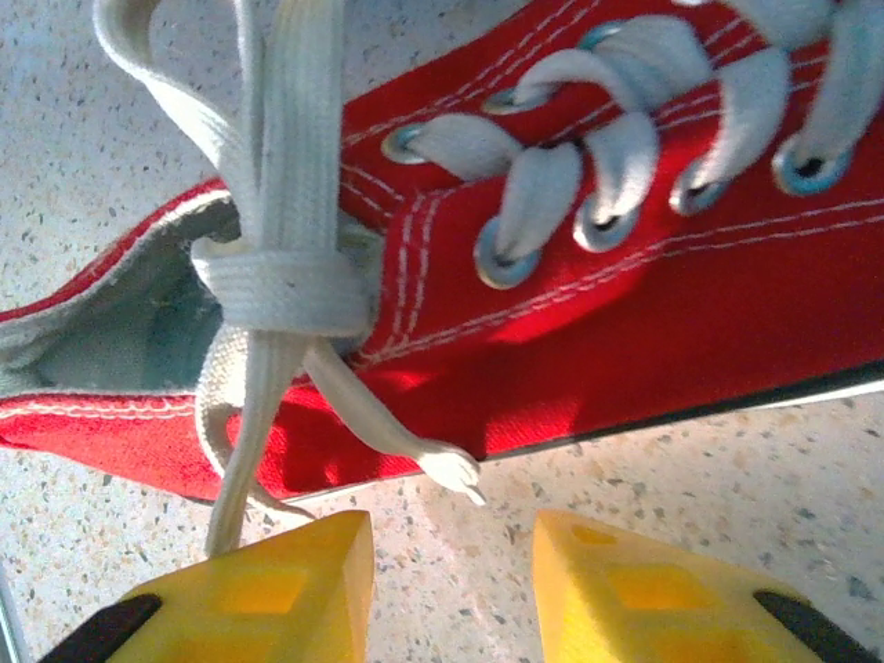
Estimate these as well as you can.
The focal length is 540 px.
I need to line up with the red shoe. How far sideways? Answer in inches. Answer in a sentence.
The left-right offset of the red shoe with respect to the end effector is 1 inch right.
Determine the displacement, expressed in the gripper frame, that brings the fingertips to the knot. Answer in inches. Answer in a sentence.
To bring the fingertips to the knot, the gripper must move 1 inch left, 2 inches up and 0 inches back.
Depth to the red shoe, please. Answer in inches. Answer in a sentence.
In this image, the depth of the red shoe is roughly 3 inches.
